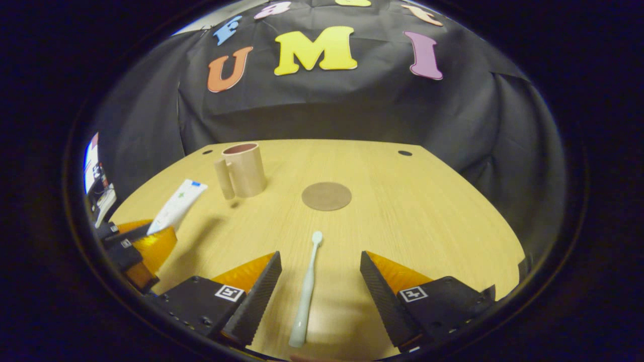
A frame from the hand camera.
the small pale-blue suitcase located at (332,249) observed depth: No small pale-blue suitcase visible
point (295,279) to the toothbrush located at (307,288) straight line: 24 mm
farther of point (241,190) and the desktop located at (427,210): Point (241,190)
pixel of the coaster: (326,195)
